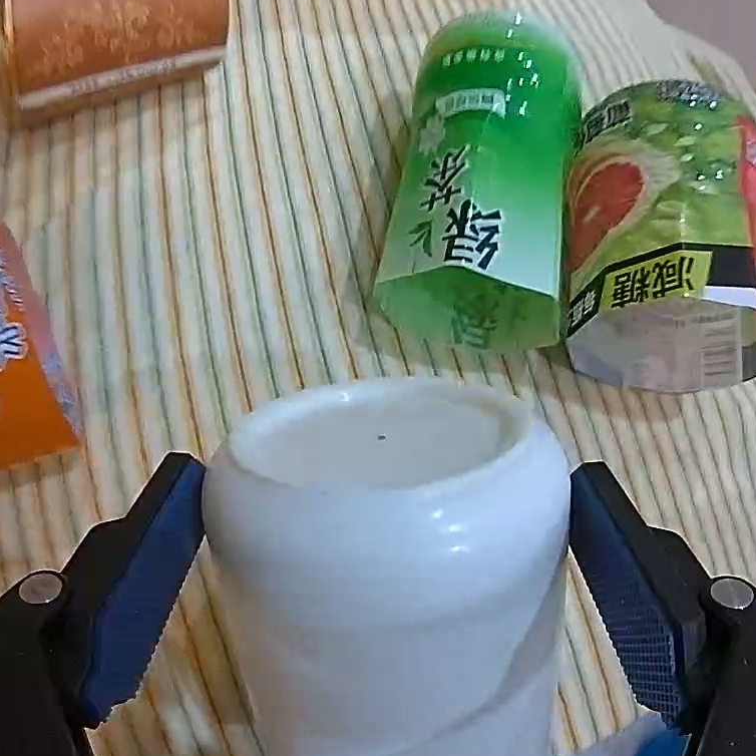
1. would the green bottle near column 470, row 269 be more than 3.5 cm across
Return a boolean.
true
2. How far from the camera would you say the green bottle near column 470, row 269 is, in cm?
17.2 cm
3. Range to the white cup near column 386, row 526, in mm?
88 mm
